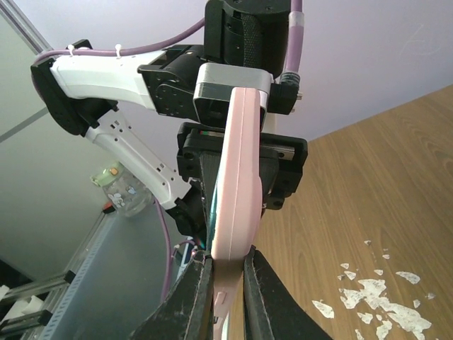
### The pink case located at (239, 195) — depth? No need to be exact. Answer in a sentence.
It's roughly 80 mm from the lens.

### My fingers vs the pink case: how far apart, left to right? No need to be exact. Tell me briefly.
Maybe 3 mm to the right.

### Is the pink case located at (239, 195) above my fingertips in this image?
Yes.

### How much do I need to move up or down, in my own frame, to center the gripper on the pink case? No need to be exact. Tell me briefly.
Estimate: 30 mm up.

